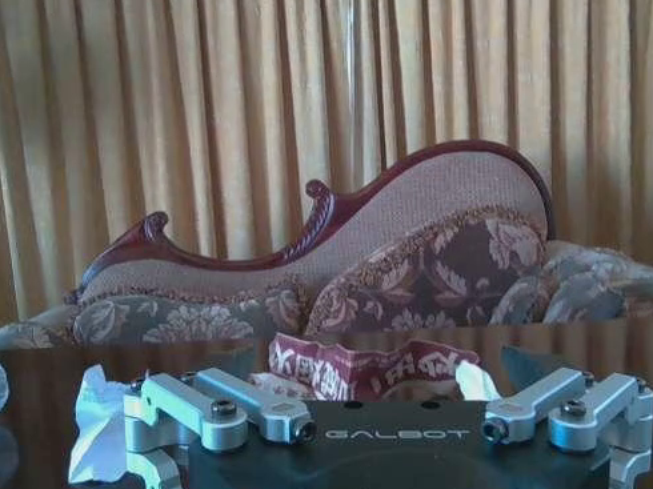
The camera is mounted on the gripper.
Please compare the spot at pixel (x=296, y=96) and the spot at pixel (x=120, y=331) and say which is nearer to the camera.
=> The spot at pixel (x=120, y=331)
Compute the depth of the spot at pixel (x=12, y=221) in camera coordinates. Report lengths in m.
=> ~2.39 m
distance from camera to the spot at pixel (x=176, y=105)? Report lengths in m.
=> ~2.31 m
the depth at the spot at pixel (x=188, y=103)? Report lengths in m.
=> ~2.30 m
What distance separates the spot at pixel (x=101, y=165) from the camera? Report lengths in m.
=> ~2.38 m
Tell me the distance from the viewpoint to the spot at pixel (x=212, y=44). Report lengths in m.
=> ~2.26 m
Estimate, in the real 3D scene, the distance from the spot at pixel (x=188, y=103) to the spot at pixel (x=176, y=105). Report lengths in m.
=> ~0.06 m
